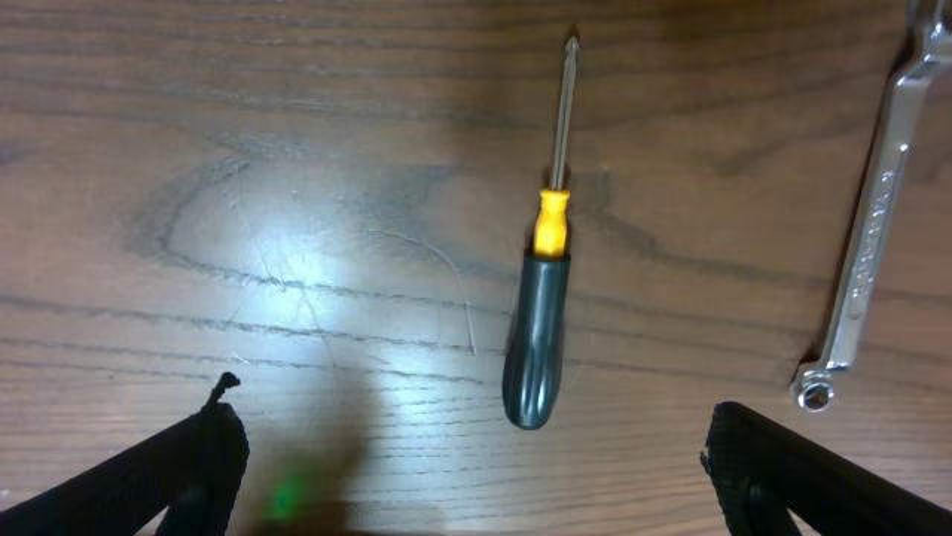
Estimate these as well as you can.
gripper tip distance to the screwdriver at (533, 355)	4 inches
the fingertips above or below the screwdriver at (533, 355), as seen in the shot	below
